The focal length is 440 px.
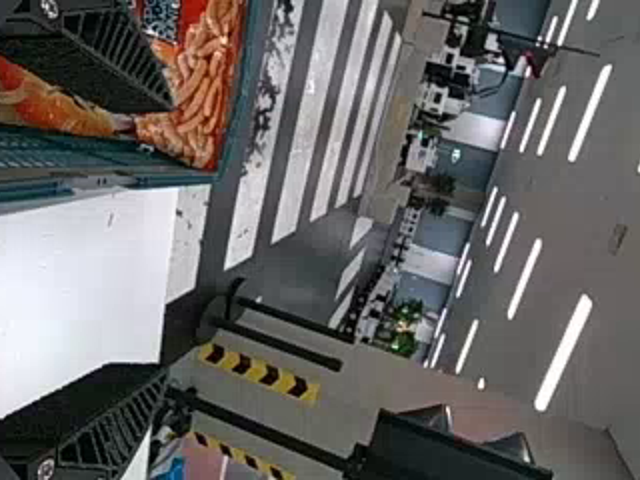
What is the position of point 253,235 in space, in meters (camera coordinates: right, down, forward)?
(-0.464, -0.035, 3.047)

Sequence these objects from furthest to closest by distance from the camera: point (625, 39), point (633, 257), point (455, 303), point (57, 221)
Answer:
point (455, 303) → point (625, 39) → point (633, 257) → point (57, 221)

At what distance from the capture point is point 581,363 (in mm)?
3584

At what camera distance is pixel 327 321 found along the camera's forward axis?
733.8 cm

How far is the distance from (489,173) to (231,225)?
1365.0 cm

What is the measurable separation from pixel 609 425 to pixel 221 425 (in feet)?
8.61

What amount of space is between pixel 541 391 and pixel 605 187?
7.060ft

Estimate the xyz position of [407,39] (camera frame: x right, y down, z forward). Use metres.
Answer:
(1.219, -2.815, 5.990)

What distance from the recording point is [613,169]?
421.9 cm

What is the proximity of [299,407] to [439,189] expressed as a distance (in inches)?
517.45

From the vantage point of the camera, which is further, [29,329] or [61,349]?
[61,349]

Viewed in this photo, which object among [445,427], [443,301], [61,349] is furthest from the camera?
[443,301]

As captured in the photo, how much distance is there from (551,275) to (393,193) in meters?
3.50

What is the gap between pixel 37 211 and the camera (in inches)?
17.95

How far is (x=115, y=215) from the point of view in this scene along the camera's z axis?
1.861 ft

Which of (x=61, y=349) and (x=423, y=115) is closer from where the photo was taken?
(x=61, y=349)

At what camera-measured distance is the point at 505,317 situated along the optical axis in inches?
259.25

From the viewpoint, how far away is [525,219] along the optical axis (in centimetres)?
743.0

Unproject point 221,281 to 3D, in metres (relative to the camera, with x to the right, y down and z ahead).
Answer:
(-0.627, 0.261, 2.787)

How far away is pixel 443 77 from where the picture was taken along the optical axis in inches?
336.34

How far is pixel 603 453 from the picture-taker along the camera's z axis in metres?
2.64

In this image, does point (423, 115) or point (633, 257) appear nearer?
point (633, 257)

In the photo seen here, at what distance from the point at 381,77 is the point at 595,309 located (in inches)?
137.79
